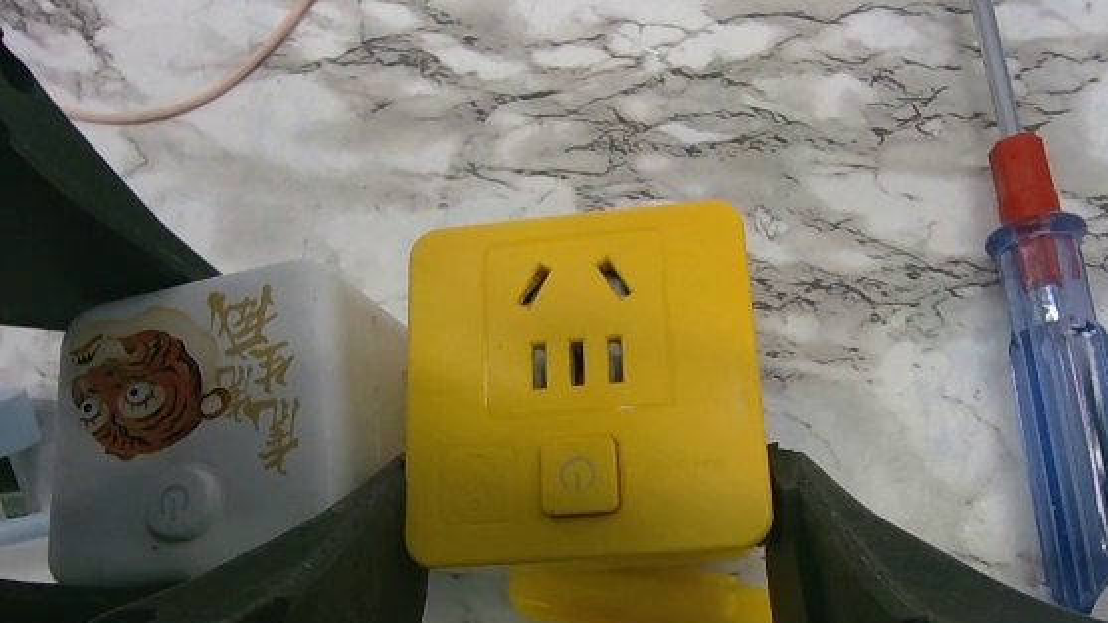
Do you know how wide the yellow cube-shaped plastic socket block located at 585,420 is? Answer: Approximately 0.058 metres.
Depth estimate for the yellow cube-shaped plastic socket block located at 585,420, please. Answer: Approximately 0.125 metres.
